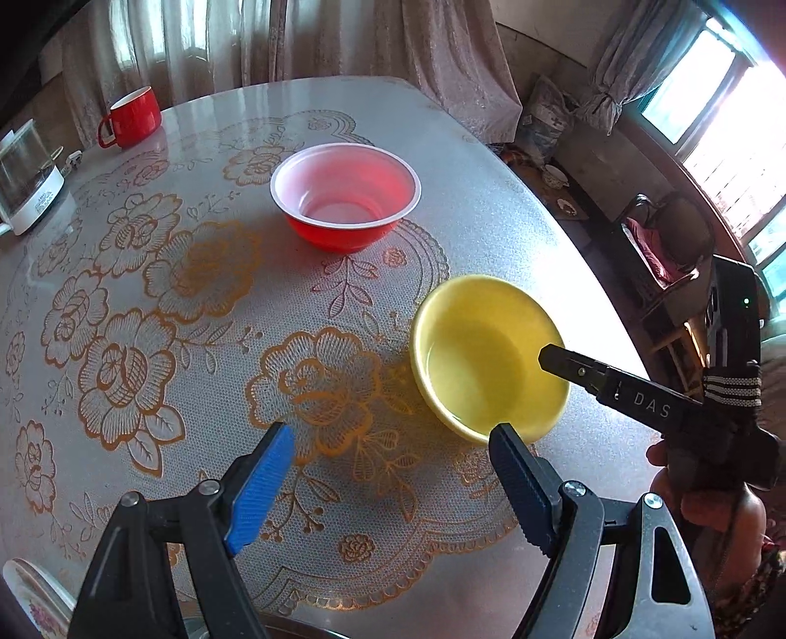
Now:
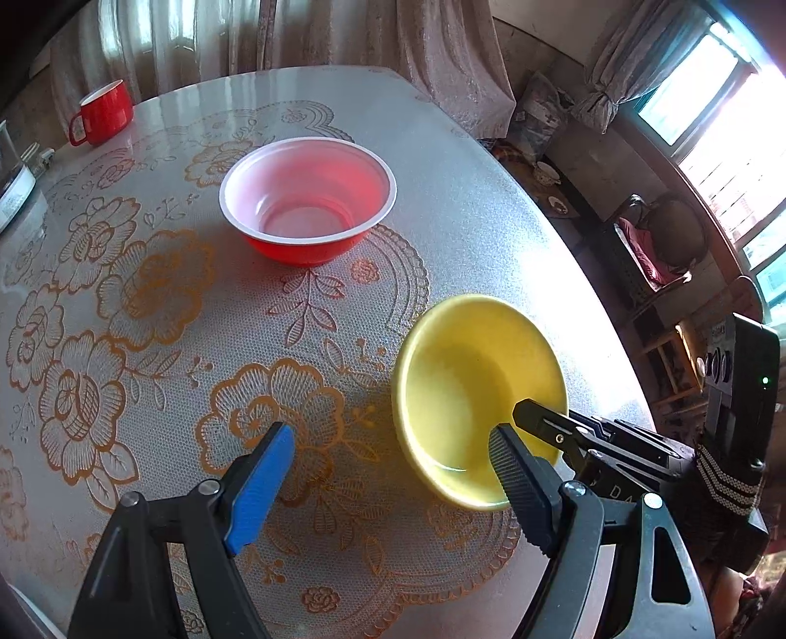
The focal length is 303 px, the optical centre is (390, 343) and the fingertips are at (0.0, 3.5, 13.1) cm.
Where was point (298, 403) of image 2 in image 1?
[341, 364]
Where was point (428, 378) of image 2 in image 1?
[446, 347]
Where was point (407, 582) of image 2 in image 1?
[437, 530]
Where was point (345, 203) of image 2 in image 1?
[375, 199]
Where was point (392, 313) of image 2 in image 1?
[419, 292]
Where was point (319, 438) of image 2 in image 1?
[359, 393]
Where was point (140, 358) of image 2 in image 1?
[191, 329]
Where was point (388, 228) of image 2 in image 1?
[412, 222]
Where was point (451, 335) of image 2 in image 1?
[463, 309]
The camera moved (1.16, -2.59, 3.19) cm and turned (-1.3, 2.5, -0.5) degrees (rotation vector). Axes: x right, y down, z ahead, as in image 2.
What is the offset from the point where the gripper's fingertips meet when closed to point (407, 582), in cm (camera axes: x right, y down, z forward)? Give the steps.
Match in image 1: (437, 530)
Lens distortion: too large to triangulate
Depth by eye: about 14.0 cm
Right of the camera: about 1.0 cm
Down from the camera: about 14.4 cm
From the fingertips = (right, down, depth) - fingertips = (1.0, 14.4, 14.0) - (0.0, 3.5, 13.1) = (1.0, 10.9, 0.9) cm
If I closed now, would that point be between the fingertips? no
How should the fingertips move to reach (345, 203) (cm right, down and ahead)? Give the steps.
Match in image 1: (375, 199)
Lens distortion: too large to triangulate
Depth by eye: about 21.6 cm
Right of the camera: about -3.6 cm
Down from the camera: about -10.9 cm
From the fingertips = (right, down, depth) - fingertips = (-3.6, -10.9, 21.6) - (0.0, 3.5, 13.1) = (-3.6, -14.4, 8.5) cm
If I closed now, would that point be between the fingertips? no
